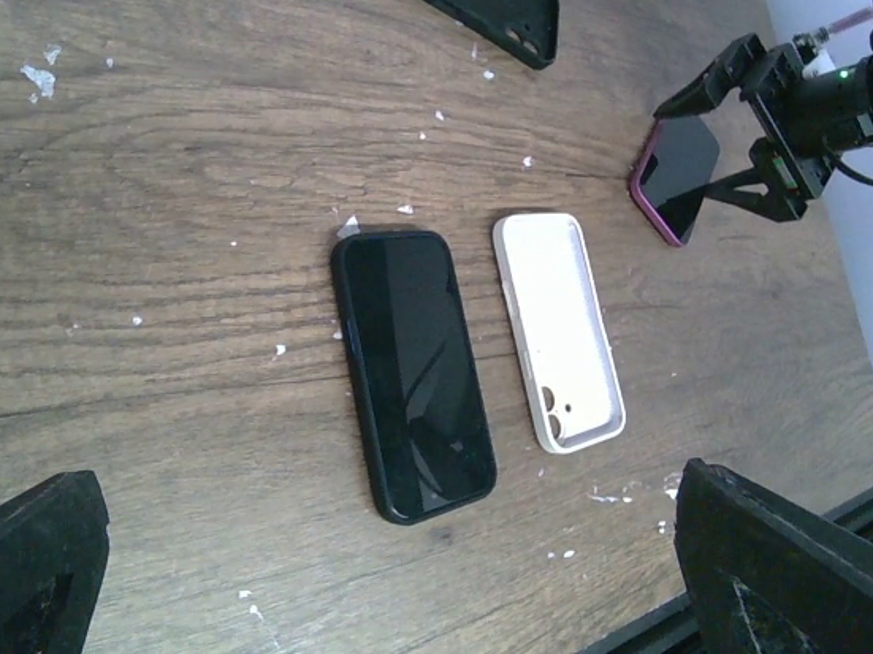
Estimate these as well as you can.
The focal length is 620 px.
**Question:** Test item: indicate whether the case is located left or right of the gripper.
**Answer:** right

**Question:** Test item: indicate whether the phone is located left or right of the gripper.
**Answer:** right

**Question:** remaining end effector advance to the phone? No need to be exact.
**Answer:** 21 centimetres

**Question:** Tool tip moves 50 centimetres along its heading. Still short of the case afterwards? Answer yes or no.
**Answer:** no

